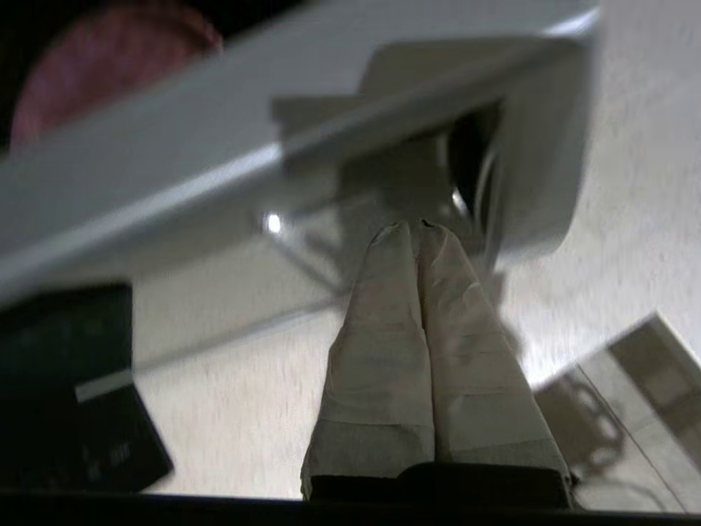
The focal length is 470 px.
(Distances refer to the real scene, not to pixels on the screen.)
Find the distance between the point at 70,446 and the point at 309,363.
My estimate is 23.8 cm.

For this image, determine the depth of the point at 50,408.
Depth: 43.8 cm.

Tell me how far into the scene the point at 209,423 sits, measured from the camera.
About 40.7 cm from the camera.

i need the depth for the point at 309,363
Estimated at 39.1 cm.

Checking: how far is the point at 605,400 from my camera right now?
The camera is 33.6 cm from the point at 605,400.

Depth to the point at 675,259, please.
33.3 cm.

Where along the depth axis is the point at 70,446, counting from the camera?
Its depth is about 43.1 cm.

